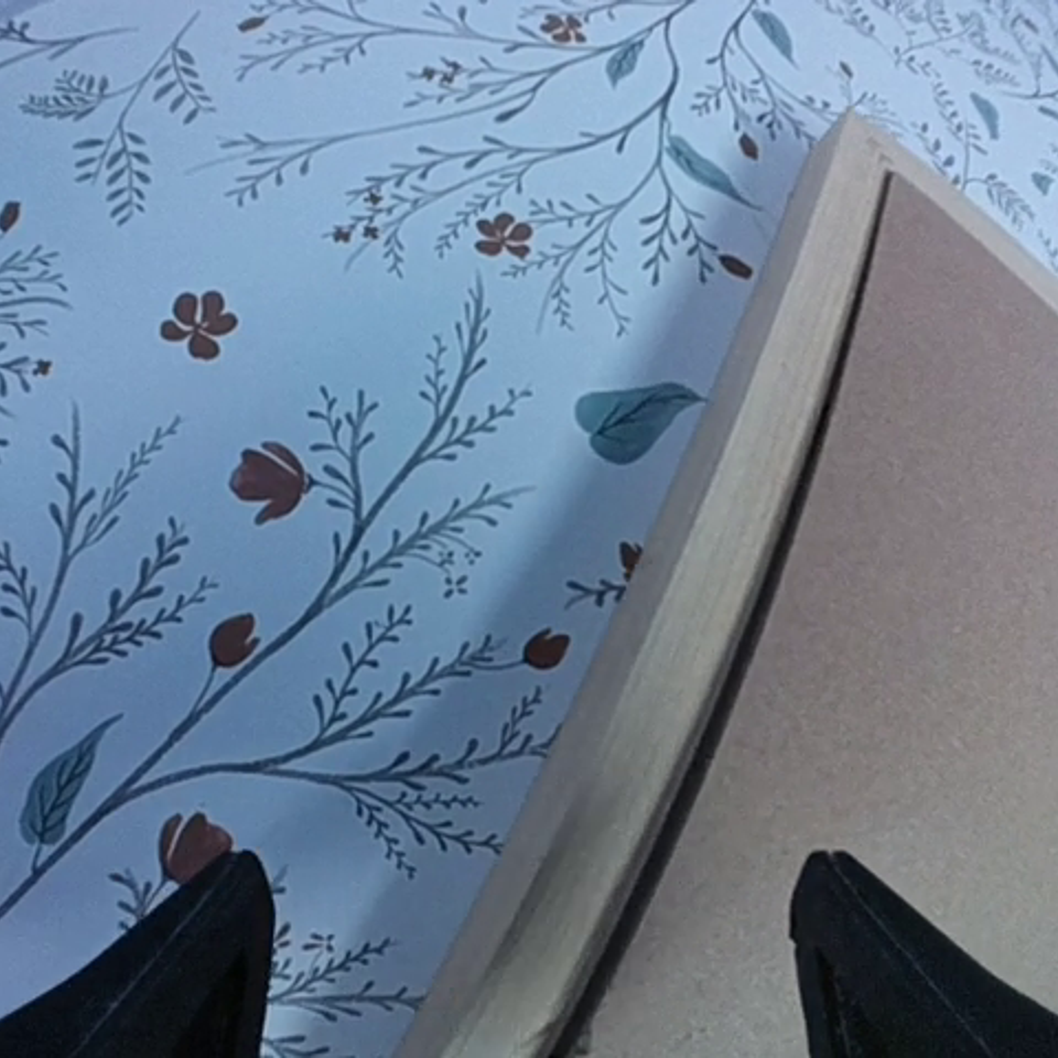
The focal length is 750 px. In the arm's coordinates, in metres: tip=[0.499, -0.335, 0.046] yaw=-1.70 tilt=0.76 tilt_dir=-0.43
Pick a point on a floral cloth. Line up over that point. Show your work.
Floral cloth: pixel (285, 336)
Going straight down, the gripper lands at: (471, 847)
Error right in the image ~ -0.042 m
Error up in the image ~ 0.103 m
Image right, in the arm's axes = (cos(yaw), sin(yaw)) = (cos(-1.70), sin(-1.70)) = (-0.129, -0.992)
Image up, in the arm's axes = (-sin(yaw), cos(yaw)) = (0.992, -0.129)
Move = error right * image right + error up * image up = -0.042 * (-0.129, -0.992) + 0.103 * (0.992, -0.129) = (0.108, 0.028) m
Goal = tip + move = (0.499, -0.335) + (0.108, 0.028) = (0.607, -0.307) m
Length of the move = sqrt(0.108**2 + 0.028**2) = 0.112 m
Lined up before the move (within 0.02 m)? 0.112 >= 0.02, so no
